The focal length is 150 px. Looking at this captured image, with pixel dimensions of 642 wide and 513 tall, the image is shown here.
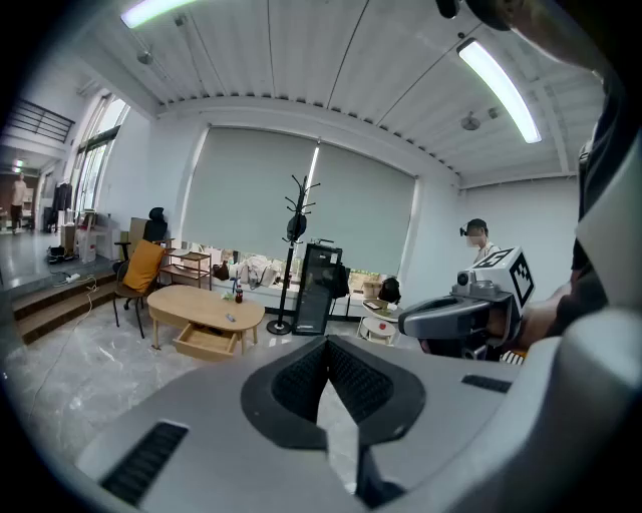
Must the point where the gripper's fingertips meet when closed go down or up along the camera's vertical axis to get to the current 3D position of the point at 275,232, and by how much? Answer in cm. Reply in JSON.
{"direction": "up", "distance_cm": 39.5}

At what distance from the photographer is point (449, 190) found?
214.3 cm

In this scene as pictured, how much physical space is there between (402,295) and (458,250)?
1.362 m

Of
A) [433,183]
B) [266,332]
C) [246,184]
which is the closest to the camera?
[266,332]

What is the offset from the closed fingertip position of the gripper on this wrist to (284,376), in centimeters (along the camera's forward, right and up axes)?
(-5.0, -2.6, -0.3)

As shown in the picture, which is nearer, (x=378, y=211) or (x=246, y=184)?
(x=246, y=184)

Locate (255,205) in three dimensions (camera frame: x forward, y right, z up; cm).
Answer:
(193.1, -93.6, 71.6)

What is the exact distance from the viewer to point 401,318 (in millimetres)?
160

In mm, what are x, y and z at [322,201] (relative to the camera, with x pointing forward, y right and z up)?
(2043, -8, 780)

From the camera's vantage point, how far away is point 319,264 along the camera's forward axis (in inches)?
61.76

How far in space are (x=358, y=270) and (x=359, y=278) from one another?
171mm

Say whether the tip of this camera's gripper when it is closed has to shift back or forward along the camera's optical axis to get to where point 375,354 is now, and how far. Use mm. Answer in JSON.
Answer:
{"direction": "back", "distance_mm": 36}

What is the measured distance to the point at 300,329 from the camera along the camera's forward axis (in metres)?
1.634

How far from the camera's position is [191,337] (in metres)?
0.762

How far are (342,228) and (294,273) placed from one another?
0.949m

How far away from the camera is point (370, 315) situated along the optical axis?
7.148ft

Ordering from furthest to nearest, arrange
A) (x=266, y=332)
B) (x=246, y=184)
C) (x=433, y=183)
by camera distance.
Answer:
(x=433, y=183)
(x=246, y=184)
(x=266, y=332)

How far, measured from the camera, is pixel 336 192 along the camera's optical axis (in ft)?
6.745

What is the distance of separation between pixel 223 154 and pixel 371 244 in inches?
103.23

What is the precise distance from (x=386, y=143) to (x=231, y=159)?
2.239 metres

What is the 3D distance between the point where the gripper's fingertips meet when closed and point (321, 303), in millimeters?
1589

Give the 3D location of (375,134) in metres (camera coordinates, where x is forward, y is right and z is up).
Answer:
(1.720, 0.738, 1.731)

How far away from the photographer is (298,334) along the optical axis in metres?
1.641

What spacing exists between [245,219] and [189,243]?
1.130 m

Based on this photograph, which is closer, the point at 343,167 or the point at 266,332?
the point at 266,332

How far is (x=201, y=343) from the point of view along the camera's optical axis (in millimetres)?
758
